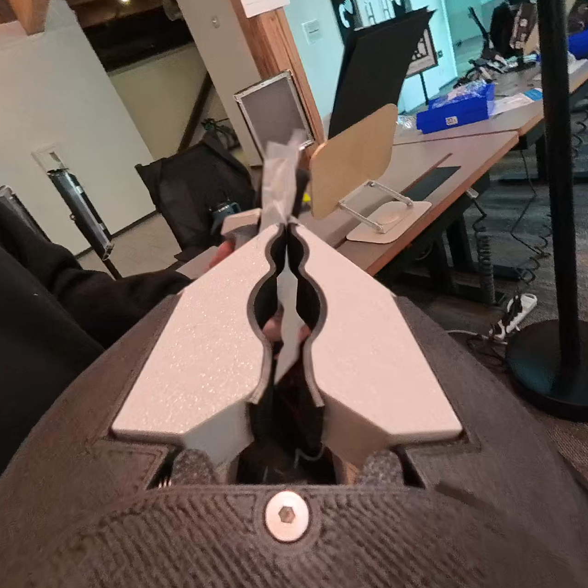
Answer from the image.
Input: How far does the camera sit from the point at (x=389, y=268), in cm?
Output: 101.2 cm or so.
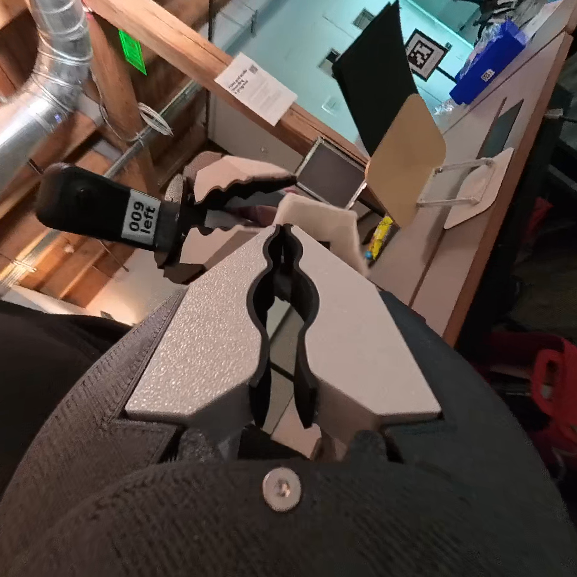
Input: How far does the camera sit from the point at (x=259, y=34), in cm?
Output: 429.4 cm or so.
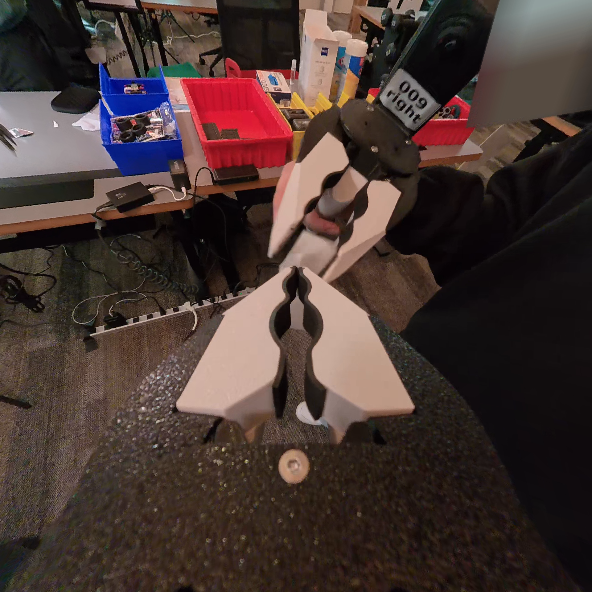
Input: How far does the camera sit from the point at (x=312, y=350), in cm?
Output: 8.2 cm or so.
